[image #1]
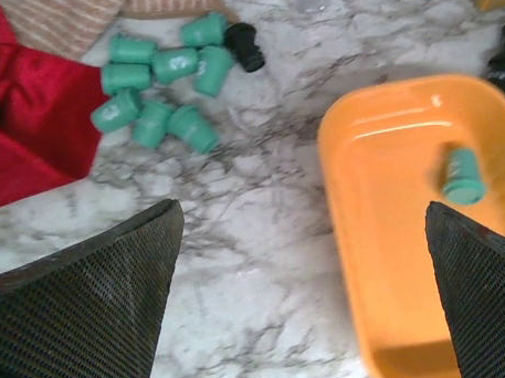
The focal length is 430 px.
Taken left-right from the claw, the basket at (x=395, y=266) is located 8.2 centimetres right.
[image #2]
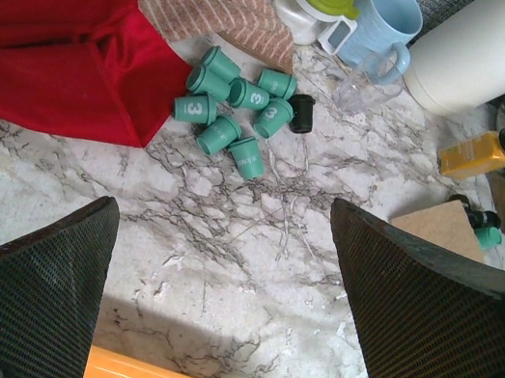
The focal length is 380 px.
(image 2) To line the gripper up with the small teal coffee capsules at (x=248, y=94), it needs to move 3.1 centimetres right.
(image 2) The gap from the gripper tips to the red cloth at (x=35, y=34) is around 30.4 centimetres.
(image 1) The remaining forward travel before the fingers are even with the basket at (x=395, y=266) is 8.2 centimetres.
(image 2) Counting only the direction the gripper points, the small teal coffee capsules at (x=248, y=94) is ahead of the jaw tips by 24.6 centimetres.
